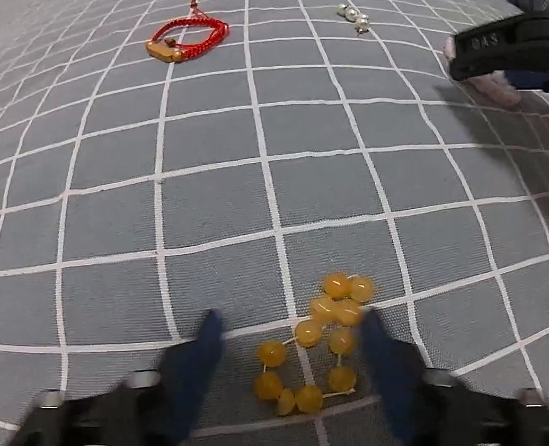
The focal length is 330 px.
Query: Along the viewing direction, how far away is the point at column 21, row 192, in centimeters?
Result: 13.9
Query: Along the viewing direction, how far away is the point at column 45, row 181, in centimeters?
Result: 14.2
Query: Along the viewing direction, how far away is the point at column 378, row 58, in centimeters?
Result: 19.6
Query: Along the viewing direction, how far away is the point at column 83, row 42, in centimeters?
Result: 22.6
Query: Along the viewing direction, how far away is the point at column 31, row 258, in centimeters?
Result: 12.2
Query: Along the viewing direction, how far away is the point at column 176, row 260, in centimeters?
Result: 12.4
